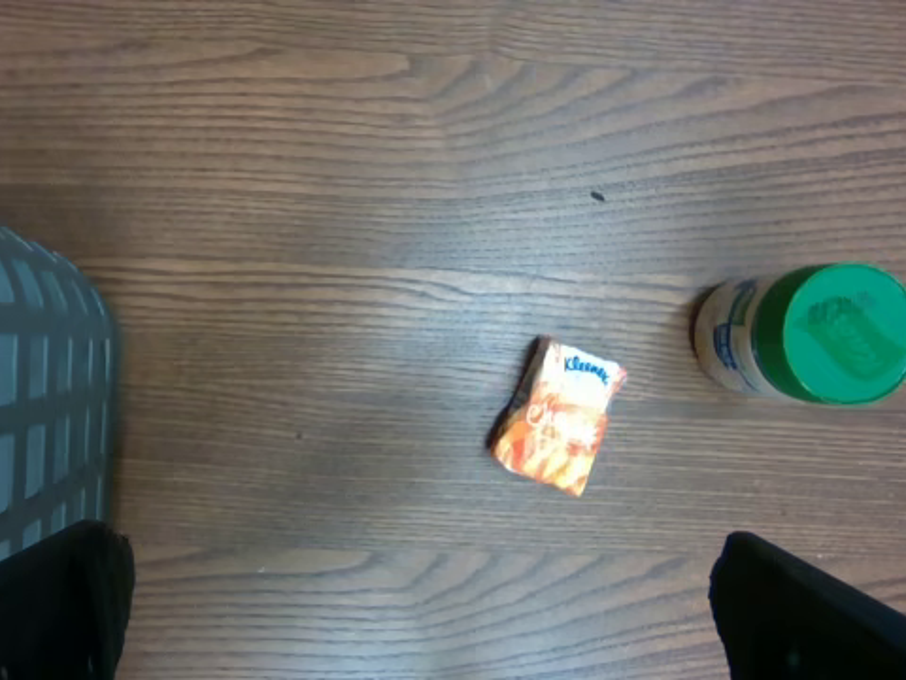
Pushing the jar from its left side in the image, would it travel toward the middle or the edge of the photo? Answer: the edge
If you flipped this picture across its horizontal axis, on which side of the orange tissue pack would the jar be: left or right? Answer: right
